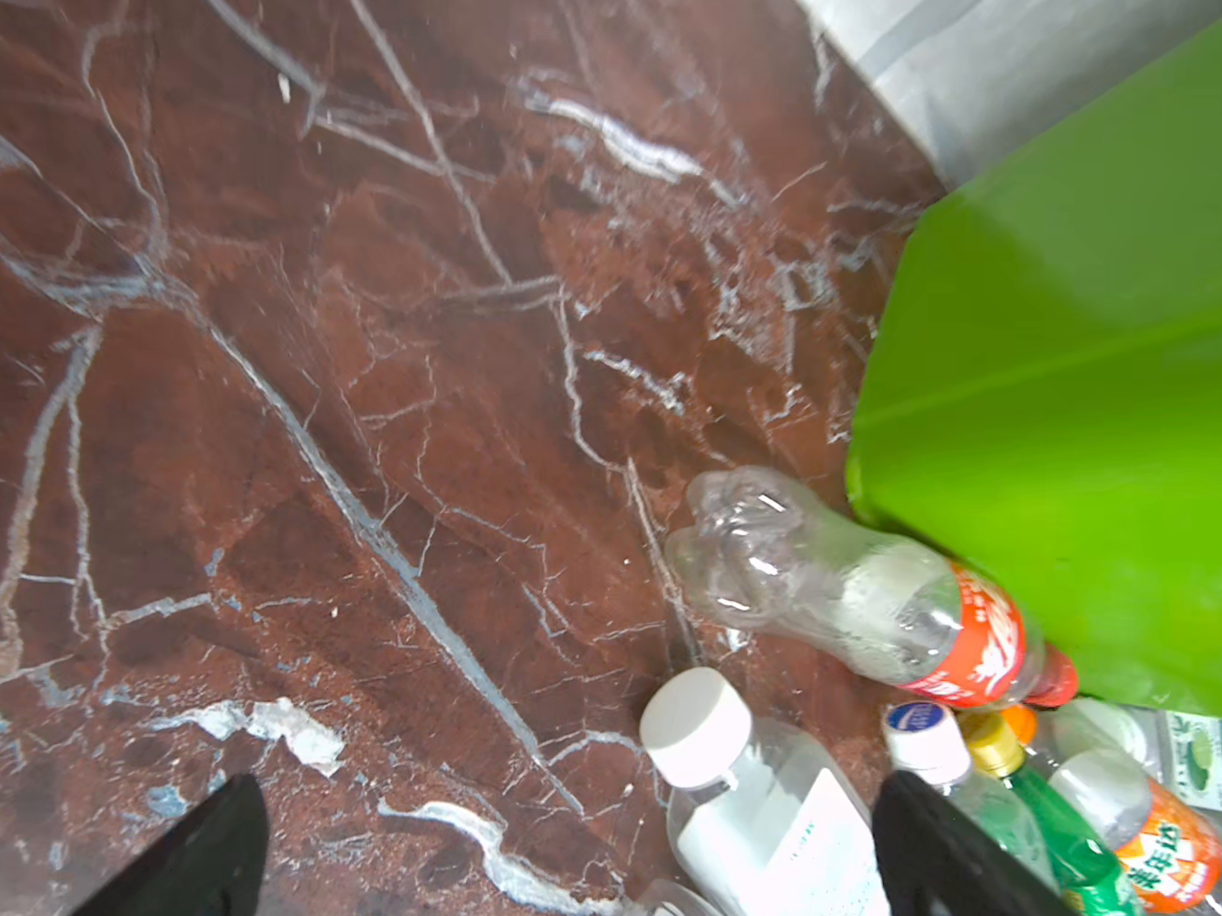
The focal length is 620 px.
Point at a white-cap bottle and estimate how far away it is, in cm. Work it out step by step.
Position in the image: (767, 819)
Edges: (715, 904), (855, 795)
Apparent size = √((855 − 715)² + (904 − 795)²) = 177 px
Actual size ≈ 6.8 cm
Depth = focal length × actual size / apparent size = 620 × 6.8 / 177 = 23.8 cm
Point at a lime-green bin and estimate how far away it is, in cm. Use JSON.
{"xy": [1159, 409], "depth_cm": 20.9}
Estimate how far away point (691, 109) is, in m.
0.332
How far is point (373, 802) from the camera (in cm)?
20.4
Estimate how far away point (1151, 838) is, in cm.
30.0
